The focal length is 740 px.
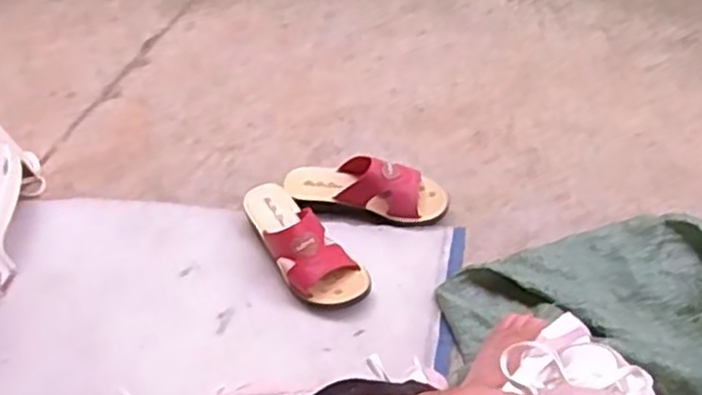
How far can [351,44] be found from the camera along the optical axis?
4.281 feet

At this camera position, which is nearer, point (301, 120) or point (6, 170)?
point (6, 170)

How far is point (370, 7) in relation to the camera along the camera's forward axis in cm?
136.6

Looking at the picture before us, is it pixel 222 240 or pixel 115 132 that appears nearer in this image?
pixel 222 240

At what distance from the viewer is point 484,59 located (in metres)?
1.25

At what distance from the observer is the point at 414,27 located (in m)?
1.31

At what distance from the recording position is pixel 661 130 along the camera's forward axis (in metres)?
1.09

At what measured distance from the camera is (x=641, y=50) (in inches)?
48.20

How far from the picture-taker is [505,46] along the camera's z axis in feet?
4.15

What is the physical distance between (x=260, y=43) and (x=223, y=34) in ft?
0.24

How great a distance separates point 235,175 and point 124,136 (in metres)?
0.21

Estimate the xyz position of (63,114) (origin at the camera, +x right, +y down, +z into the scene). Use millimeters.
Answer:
(-488, -141, 1262)

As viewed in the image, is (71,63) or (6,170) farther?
(71,63)

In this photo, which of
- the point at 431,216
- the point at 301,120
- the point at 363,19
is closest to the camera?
the point at 431,216

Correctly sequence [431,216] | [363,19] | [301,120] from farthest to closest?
[363,19] > [301,120] > [431,216]

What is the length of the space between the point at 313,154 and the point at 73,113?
1.449 ft

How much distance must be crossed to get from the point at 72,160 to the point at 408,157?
533 mm

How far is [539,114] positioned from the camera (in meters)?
1.14

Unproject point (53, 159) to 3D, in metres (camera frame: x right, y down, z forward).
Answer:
(-0.472, -0.060, 1.179)

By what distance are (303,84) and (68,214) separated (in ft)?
1.40

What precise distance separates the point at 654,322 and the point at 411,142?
1.435ft

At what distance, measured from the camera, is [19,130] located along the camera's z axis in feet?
4.12

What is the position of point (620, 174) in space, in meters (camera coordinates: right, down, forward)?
(0.387, -0.034, 1.047)
